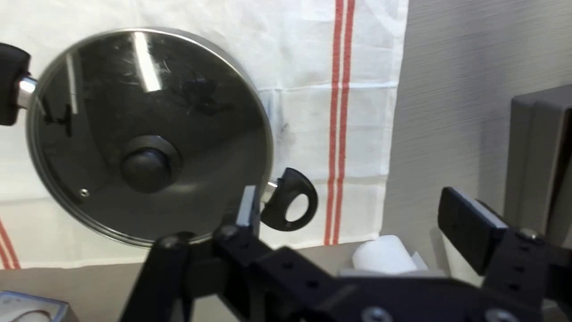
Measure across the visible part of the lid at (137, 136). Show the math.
Physical size: about 24.7 cm
Opposite edges: (32, 156), (265, 113)
Apparent size = sqrt((265 - 32)^2 + (156 - 113)^2) = 237 px
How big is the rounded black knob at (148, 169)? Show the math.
Physical size: about 4.4 cm
Opposite edges: (122, 176), (169, 165)
Apparent size = sqrt((169 - 122)^2 + (176 - 165)^2) = 48 px
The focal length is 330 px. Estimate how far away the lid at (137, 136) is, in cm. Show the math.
Depth = focal length * physical size / apparent size = 330 * 24.7 / 237 = 34.4 cm
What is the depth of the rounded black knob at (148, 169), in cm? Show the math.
Depth = focal length * physical size / apparent size = 330 * 4.4 / 48 = 30.3 cm
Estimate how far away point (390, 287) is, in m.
0.092
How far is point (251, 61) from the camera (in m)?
0.421
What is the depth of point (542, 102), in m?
0.410
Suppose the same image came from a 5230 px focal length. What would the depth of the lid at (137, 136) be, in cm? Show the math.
Depth = focal length * physical size / apparent size = 5230 * 24.7 / 237 = 545.1 cm
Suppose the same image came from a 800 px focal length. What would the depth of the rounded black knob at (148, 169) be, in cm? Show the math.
Depth = focal length * physical size / apparent size = 800 * 4.4 / 48 = 73.3 cm
